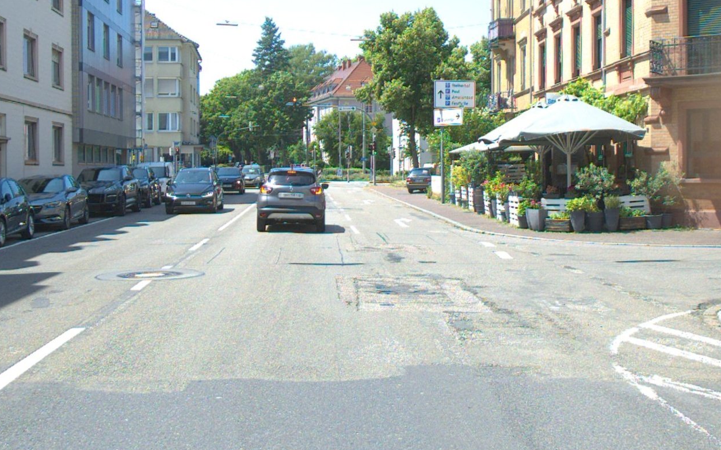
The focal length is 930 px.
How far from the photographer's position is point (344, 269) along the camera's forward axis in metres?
14.8

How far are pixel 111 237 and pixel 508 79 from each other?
28.7 m

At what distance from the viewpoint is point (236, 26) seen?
54.9m

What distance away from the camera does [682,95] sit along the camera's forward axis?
82.6ft

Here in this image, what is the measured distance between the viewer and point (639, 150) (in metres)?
27.1

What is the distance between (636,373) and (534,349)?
1054 millimetres

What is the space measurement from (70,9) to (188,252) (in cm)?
2655

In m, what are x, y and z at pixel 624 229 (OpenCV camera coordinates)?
(7.02, 0.12, 24.81)

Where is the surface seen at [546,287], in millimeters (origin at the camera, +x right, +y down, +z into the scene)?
(2593, 819, 13036)

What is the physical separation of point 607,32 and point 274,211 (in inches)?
531

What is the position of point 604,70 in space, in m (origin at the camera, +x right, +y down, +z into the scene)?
(8.00, -4.82, 30.32)

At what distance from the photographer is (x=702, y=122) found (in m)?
25.6

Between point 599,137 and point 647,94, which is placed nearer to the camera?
point 647,94

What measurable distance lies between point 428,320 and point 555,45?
95.9 ft

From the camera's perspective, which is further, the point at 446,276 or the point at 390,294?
the point at 446,276

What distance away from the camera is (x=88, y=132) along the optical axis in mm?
42203

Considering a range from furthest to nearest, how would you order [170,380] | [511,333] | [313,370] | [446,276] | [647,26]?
[647,26], [446,276], [511,333], [313,370], [170,380]

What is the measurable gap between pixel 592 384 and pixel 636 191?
19258 millimetres

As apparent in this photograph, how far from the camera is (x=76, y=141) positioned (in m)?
41.1

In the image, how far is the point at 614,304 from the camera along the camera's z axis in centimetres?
1140

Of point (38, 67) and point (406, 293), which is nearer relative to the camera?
point (406, 293)

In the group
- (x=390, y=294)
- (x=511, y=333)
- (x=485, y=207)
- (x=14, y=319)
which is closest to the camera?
(x=511, y=333)

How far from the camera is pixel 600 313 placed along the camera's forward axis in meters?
10.5
